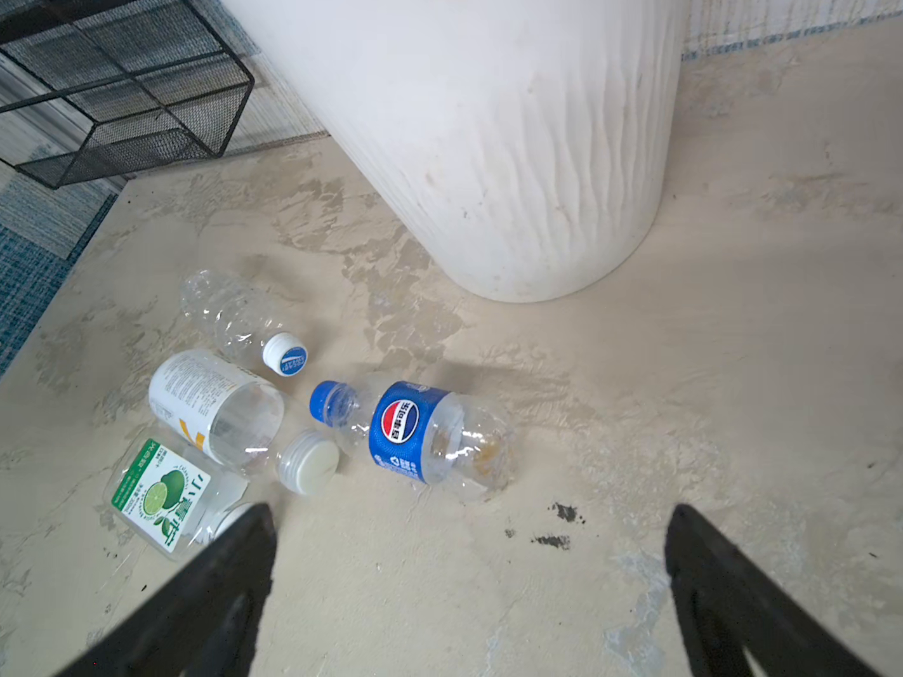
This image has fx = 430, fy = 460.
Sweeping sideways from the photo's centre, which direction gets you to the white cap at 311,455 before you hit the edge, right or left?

left

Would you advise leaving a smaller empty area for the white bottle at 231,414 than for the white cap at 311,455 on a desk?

no

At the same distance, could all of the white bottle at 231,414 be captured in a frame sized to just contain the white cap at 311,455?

no

